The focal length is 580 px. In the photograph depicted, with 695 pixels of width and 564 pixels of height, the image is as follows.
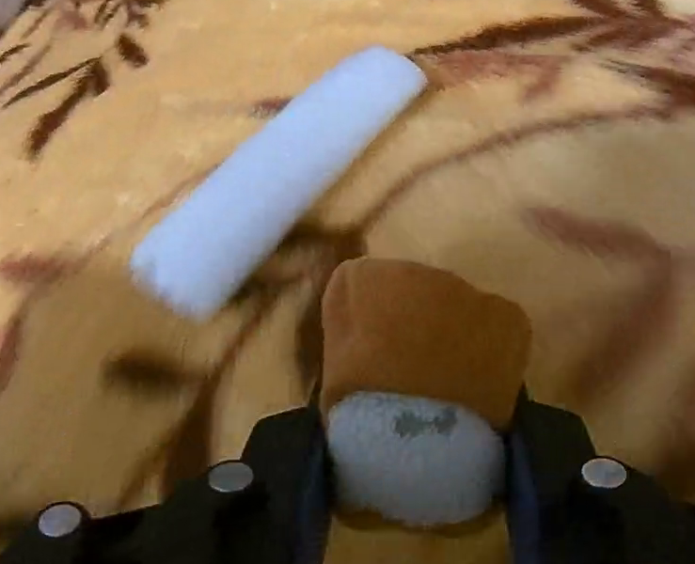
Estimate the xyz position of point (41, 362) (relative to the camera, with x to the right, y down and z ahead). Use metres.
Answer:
(-0.112, 0.031, 0.190)

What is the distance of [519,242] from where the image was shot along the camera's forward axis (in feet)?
0.537

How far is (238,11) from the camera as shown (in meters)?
0.298

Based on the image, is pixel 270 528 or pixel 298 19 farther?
pixel 298 19

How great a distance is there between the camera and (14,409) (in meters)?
0.184

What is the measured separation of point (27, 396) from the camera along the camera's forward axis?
0.607 feet

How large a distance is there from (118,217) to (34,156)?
0.306 ft

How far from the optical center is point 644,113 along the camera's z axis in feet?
0.581

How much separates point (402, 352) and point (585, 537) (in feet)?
0.134

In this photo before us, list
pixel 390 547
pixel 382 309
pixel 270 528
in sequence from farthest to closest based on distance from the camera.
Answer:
pixel 390 547
pixel 382 309
pixel 270 528

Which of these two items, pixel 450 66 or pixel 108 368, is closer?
pixel 108 368

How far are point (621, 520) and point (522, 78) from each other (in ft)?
0.584

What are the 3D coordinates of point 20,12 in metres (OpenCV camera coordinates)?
(-0.291, -0.220, 0.402)

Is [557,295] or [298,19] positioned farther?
[298,19]

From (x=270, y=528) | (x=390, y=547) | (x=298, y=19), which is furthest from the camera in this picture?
(x=298, y=19)

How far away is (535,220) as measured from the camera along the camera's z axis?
0.546 ft

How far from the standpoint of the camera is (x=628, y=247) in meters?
0.151

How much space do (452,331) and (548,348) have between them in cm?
6.1

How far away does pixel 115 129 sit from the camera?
0.263m

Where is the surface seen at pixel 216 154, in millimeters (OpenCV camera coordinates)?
(-53, -50, 225)

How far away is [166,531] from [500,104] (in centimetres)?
18.0

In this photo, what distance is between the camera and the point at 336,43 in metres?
0.251
